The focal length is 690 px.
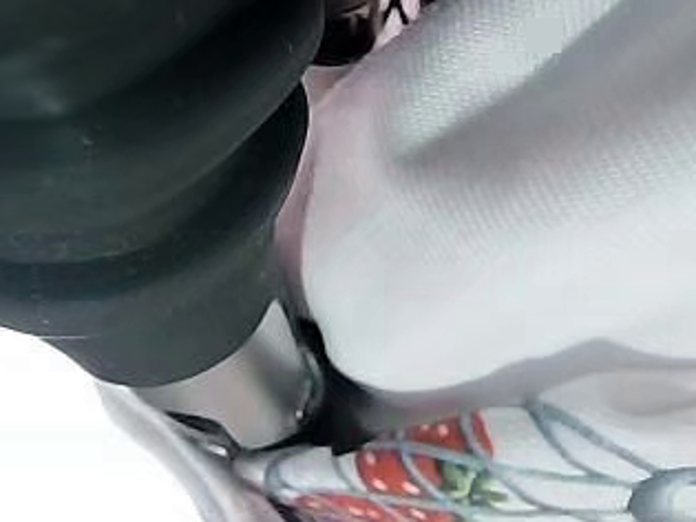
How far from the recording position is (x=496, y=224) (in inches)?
2.64

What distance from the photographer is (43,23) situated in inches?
1.80

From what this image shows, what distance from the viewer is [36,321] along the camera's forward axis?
6.3cm

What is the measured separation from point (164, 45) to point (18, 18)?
0.040 ft

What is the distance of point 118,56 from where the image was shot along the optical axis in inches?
2.03

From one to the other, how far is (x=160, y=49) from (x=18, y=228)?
0.018m

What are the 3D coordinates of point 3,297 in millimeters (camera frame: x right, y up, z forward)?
(-31, -3, 62)

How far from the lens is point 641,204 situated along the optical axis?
66 millimetres

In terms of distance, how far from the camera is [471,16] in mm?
72

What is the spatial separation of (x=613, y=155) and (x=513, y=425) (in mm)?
33

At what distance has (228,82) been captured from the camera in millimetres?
59

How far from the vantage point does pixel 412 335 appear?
0.255 feet

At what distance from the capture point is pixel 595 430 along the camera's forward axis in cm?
8.0

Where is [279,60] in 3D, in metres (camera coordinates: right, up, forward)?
(-0.006, 0.017, 0.063)

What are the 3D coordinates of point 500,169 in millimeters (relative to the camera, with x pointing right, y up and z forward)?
(14, 9, 68)

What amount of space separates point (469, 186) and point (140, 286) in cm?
3.2
